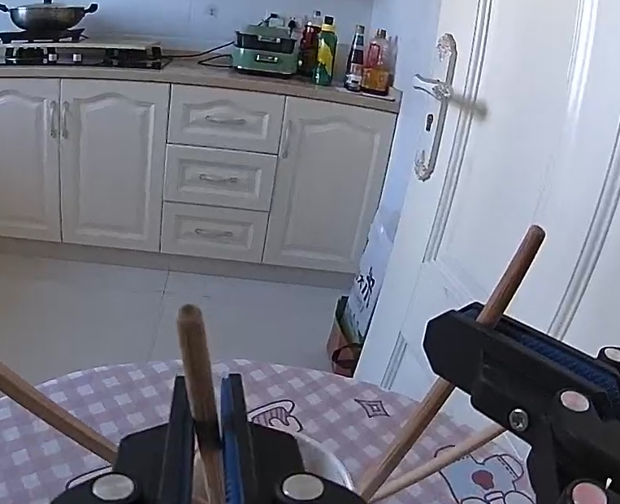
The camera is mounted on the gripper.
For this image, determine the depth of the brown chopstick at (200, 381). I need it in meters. 0.10
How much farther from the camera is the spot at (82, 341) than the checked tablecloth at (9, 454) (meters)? 1.14
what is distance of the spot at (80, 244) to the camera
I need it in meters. 1.83
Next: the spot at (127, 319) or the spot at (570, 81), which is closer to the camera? spot at (570, 81)
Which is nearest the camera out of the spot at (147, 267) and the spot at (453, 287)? spot at (453, 287)
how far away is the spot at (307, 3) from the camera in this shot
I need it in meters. 2.02
